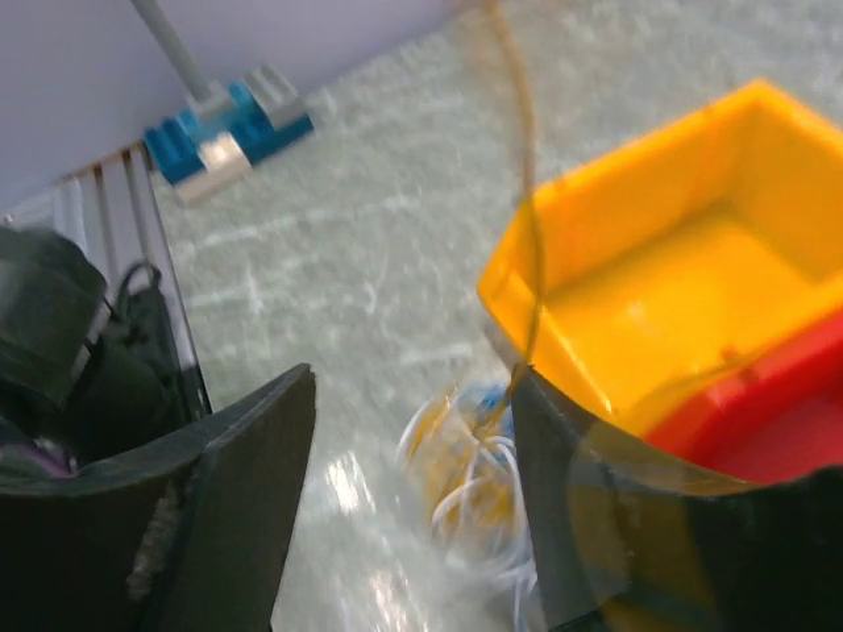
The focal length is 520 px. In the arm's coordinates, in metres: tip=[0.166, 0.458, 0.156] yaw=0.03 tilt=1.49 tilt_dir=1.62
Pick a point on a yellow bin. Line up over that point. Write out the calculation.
Yellow bin: at (685, 263)
Where the gripper would land: (485, 504)
Gap right in the picture: about 0.127 m
Gap up in the picture: about 0.130 m
Picture right, in the arm's axes = (cos(yaw), sin(yaw)) = (cos(0.03), sin(0.03)) = (1.000, 0.030)
Picture up, in the arm's axes = (-sin(yaw), cos(yaw)) = (-0.030, 1.000)
Move = gap right * picture right + gap up * picture up = 0.127 * (1.000, 0.030) + 0.130 * (-0.030, 1.000) = (0.123, 0.134) m
Goal = tip + move = (0.166, 0.458) + (0.123, 0.134) = (0.289, 0.592) m
Distance to move = sqrt(0.123^2 + 0.134^2) = 0.182 m
Lined up before the move (within 0.02 m)? 0.182 >= 0.02, so no
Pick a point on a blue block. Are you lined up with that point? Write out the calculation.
Blue block: at (237, 132)
Where the gripper would land: (485, 504)
Gap right in the picture: about -0.189 m
Gap up in the picture: about 0.304 m
Picture right, in the arm's axes = (cos(yaw), sin(yaw)) = (cos(0.03), sin(0.03)) = (1.000, 0.030)
Picture up, in the arm's axes = (-sin(yaw), cos(yaw)) = (-0.030, 1.000)
Move = gap right * picture right + gap up * picture up = -0.189 * (1.000, 0.030) + 0.304 * (-0.030, 1.000) = (-0.198, 0.298) m
Goal = tip + move = (0.166, 0.458) + (-0.198, 0.298) = (-0.032, 0.756) m
Distance to move = sqrt((-0.198)^2 + 0.298^2) = 0.358 m
Lined up (within 0.02 m)? 0.358 >= 0.02, so no
